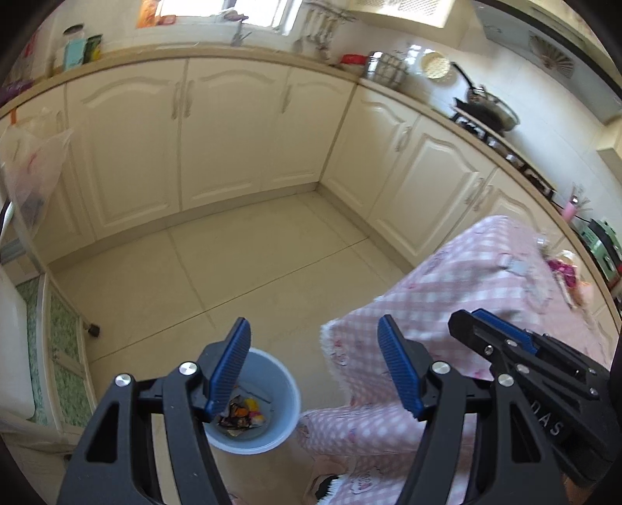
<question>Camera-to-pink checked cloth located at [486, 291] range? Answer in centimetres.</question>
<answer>20.3 centimeters.</answer>
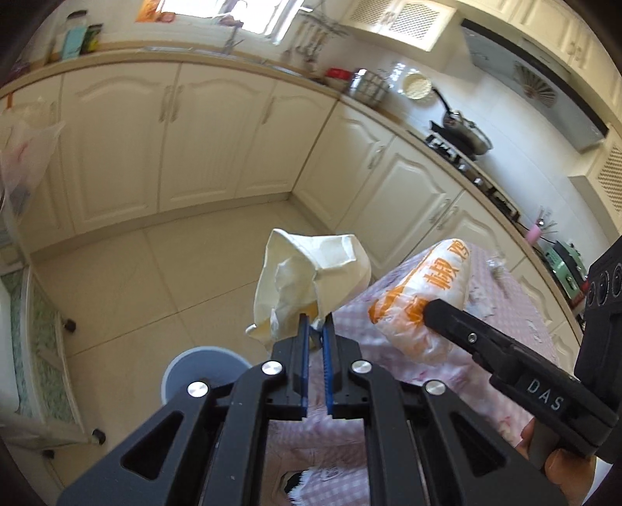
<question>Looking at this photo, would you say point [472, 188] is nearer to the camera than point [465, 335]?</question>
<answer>No.</answer>
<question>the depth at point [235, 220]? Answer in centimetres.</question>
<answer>124.5 centimeters.</answer>
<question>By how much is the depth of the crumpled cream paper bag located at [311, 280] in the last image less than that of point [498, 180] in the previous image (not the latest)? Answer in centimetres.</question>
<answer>59.8 centimeters.</answer>
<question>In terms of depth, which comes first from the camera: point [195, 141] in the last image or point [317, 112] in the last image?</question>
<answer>Point [195, 141] in the last image.</answer>
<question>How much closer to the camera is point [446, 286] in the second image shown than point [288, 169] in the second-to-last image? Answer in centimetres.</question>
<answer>109.0 centimeters.</answer>
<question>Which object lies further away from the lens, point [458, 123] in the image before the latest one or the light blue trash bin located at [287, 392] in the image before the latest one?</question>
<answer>Point [458, 123] in the image before the latest one.</answer>
